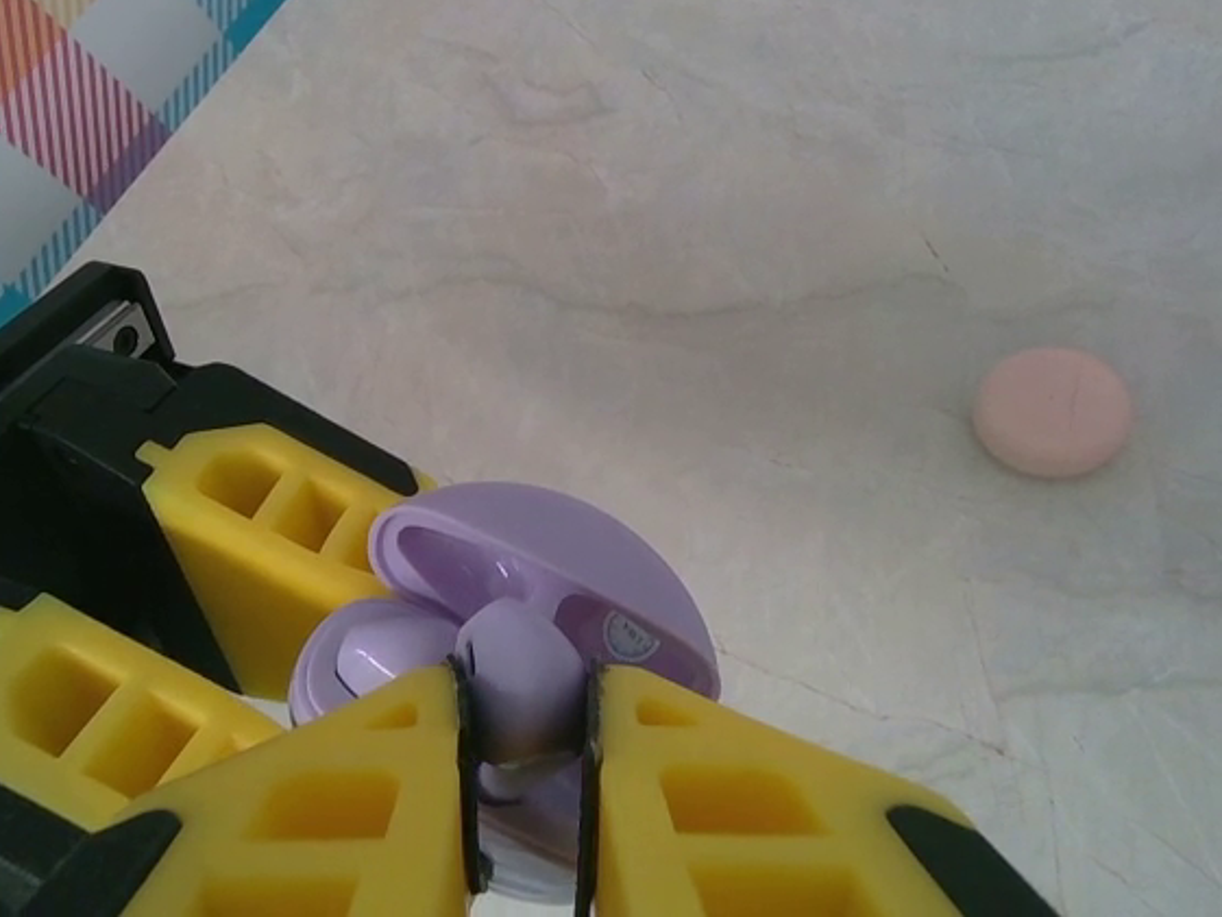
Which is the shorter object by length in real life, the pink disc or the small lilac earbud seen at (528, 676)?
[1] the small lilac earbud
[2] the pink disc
1
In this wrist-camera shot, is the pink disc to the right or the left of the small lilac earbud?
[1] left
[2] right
2
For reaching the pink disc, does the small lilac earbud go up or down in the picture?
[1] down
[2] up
2
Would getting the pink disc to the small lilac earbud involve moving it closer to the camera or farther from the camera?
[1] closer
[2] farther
1
